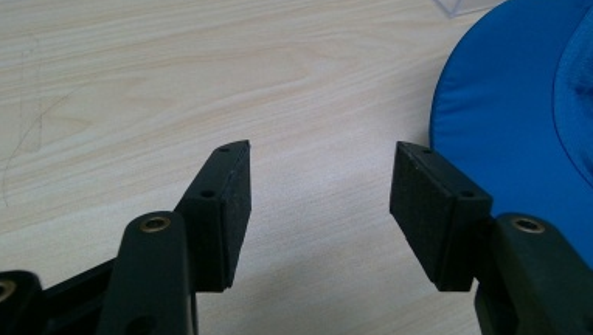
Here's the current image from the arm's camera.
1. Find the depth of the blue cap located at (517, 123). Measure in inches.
The blue cap located at (517, 123) sits about 6.0 inches away.
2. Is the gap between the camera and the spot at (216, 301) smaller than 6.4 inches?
yes
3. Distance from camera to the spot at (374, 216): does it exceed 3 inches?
yes
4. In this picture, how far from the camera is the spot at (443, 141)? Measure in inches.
I'd say 5.8 inches.
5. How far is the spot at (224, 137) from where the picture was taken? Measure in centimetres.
Depth: 16.7 centimetres.
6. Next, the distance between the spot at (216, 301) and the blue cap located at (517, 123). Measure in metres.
Best guess: 0.152 metres.
